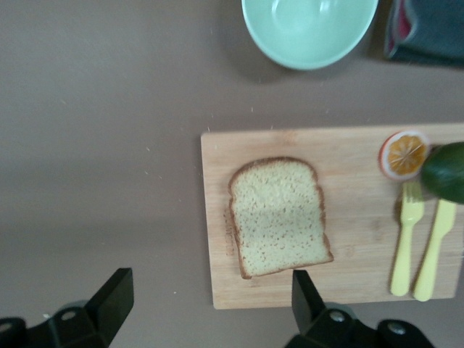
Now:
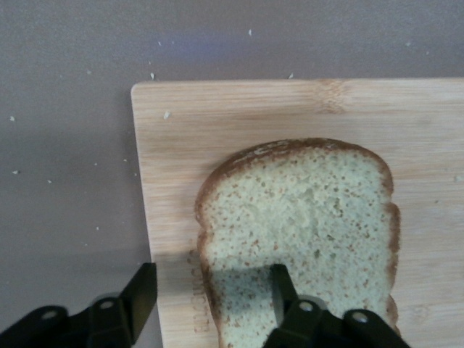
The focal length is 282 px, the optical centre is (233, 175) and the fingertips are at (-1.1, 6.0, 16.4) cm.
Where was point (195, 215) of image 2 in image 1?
[228, 191]
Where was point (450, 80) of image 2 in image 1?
[345, 129]
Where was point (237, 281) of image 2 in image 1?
[247, 222]
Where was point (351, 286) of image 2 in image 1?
[303, 227]
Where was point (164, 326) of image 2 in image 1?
[211, 251]
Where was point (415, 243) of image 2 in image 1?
[339, 209]
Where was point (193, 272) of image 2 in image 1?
[226, 221]
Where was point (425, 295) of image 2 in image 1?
[350, 239]
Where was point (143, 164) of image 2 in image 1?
[205, 168]
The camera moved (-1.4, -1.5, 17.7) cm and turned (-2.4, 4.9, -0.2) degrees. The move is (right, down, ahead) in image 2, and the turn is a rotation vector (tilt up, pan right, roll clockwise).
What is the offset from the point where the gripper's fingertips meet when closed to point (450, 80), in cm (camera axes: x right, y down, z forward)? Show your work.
Match in image 1: (345, 129)
Lens distortion: small
Without the rotation = (345, 129) rotated by (2.4, -4.9, 0.2) degrees = (319, 119)
Parallax in x = 319 − 450 = -131 px
Pixels from centre = 319 − 233 = 86 px
Depth = (focal length × move right − pixels from centre × move ahead) ÷ parallax = (282 × (-1.4) − 86 × 17.7) ÷ (-131) = (-394.8 − 1522.2) ÷ (-131) = -1917 ÷ (-131) = 14.6 cm
Right of the camera ≈ 11.4 cm
Down from the camera ≈ -5.0 cm
Offset = (right, down, depth) − fingertips = (11.4, -5.0, 14.6) − (-1.1, 6.0, 16.4) = (12.5, -11.0, -1.8) cm
Between the fingers? no
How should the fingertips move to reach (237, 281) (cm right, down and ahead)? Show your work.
Match in image 1: (247, 222)
Lens distortion: small
Without the rotation = (247, 222) rotated by (2.4, -4.9, 0.2) degrees = (223, 210)
Parallax in y = 210 − 281 = -71 px
Pixels from centre = 210 − 175 = 35 px
Depth = (focal length × move down − pixels from centre × move ahead) ÷ parallax = (282 × (-1.5) − 35 × 17.7) ÷ (-71) = (-423 − 619.5) ÷ (-71) = -1042.5 ÷ (-71) = 14.7 cm
Right of the camera = (x − centre x) × depth ÷ focal length = (237 − 233) × 14.7 ÷ 282 = 0.2 cm
Down from the camera = (y − centre y) × depth ÷ focal length = (281 − 175) × 14.7 ÷ 282 = 5.5 cm
Offset = (right, down, depth) − fingertips = (0.2, 5.5, 14.7) − (-1.1, 6.0, 16.4) = (1.3, -0.5, -1.7) cm
Between the fingers? yes
